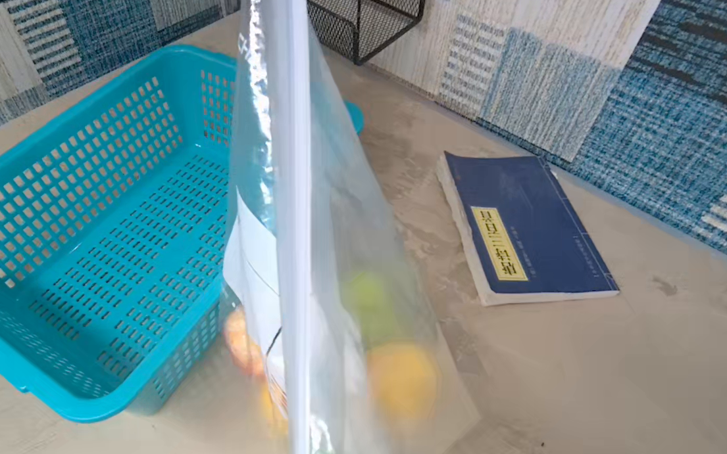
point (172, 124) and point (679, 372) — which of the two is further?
point (172, 124)

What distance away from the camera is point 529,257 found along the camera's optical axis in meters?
0.47

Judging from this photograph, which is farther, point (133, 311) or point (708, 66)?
point (708, 66)

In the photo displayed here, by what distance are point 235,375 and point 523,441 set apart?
0.793 feet

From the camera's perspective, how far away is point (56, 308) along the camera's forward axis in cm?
38.9

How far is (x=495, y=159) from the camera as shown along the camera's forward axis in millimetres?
562

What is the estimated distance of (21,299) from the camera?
0.39m

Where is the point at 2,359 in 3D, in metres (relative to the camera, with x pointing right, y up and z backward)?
(-0.235, -0.080, -0.252)

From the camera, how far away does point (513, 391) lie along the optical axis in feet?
1.27

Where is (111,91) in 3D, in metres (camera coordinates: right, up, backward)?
(-0.262, 0.130, -0.445)

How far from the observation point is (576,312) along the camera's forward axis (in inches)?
17.50

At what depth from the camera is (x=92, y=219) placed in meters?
0.45

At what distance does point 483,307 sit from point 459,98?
324 millimetres

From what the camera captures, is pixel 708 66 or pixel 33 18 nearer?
pixel 708 66

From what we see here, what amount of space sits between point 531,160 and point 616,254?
0.14 m

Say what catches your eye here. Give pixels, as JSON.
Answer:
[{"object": "zipper", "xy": [294, 200]}]

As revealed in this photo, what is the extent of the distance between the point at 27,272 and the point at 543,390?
49.1 cm

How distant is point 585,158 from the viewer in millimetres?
590
